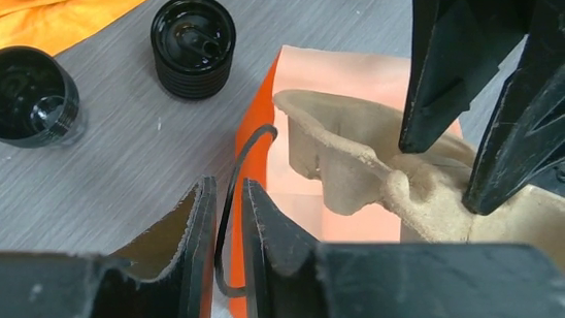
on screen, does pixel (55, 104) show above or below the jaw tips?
above
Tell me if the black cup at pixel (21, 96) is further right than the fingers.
no
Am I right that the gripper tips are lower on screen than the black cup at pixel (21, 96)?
yes
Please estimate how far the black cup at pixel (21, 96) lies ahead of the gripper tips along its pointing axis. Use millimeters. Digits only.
222
